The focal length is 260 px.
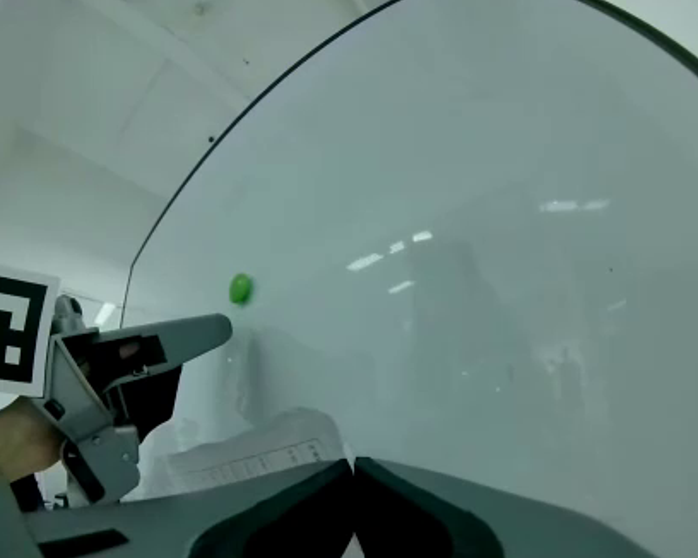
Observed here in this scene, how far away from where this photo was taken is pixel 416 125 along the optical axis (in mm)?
181

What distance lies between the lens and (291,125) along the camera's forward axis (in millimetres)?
306

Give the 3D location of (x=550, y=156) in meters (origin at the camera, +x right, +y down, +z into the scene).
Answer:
(0.106, -0.071, 0.117)

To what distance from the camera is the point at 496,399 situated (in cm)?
9.2

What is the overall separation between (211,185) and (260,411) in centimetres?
39.9

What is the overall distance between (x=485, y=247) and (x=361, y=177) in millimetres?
110

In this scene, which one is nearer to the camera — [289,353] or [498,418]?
[498,418]

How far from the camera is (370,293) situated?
0.151 m

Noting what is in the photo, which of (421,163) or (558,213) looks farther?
(421,163)

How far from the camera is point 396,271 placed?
0.480ft

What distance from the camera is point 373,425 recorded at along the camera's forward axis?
118 mm

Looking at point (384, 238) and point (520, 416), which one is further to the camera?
point (384, 238)

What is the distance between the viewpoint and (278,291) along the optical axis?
0.204 metres

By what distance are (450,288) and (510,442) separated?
76 millimetres

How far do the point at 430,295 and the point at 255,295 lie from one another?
0.154 meters

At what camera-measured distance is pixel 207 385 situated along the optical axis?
0.225m

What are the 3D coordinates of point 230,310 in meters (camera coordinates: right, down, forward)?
(-0.117, 0.028, 0.240)

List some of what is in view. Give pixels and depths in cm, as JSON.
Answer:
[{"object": "green magnet", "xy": [240, 288], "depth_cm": 23.0}]
